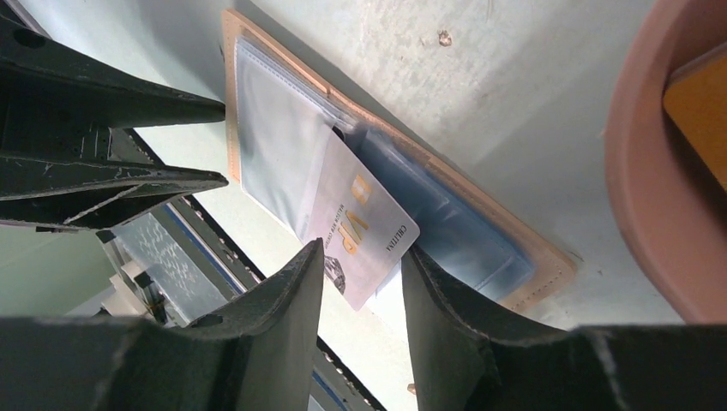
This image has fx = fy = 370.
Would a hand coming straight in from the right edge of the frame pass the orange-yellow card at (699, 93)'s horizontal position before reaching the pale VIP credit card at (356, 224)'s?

Yes.

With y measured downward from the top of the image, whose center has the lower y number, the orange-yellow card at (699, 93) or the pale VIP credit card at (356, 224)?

The orange-yellow card.

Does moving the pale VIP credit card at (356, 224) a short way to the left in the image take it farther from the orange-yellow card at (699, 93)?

Yes.

